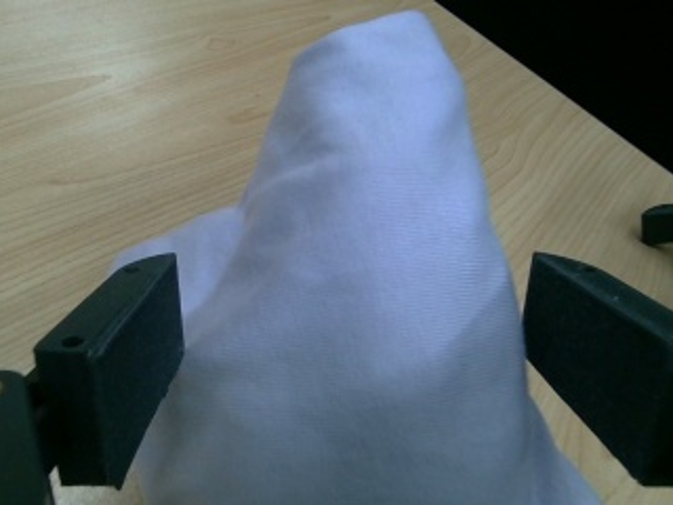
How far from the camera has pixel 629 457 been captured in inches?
2.91

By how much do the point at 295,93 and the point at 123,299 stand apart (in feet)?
0.190

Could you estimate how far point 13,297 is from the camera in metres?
0.142

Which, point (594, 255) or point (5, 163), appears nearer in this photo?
point (5, 163)

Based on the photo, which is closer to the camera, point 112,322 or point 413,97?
point 112,322

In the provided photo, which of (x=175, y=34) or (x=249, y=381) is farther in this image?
(x=175, y=34)

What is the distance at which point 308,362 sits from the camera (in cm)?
7.3

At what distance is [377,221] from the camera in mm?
86

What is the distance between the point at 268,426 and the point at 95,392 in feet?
0.112

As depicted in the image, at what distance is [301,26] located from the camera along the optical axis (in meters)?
0.307

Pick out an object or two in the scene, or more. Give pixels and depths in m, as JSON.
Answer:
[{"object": "cloth", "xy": [371, 274], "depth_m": 0.082}]

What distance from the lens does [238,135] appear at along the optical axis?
224 millimetres

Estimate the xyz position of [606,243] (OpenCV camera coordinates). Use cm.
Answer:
(15.9, -0.6, 28.0)

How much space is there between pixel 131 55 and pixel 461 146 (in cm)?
20.4

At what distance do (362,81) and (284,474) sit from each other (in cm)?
7.7

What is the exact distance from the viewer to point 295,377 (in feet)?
0.245

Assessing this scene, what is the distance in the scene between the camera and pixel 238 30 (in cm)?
27.8

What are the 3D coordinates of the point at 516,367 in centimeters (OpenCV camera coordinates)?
(2.9, 1.9, 7.6)
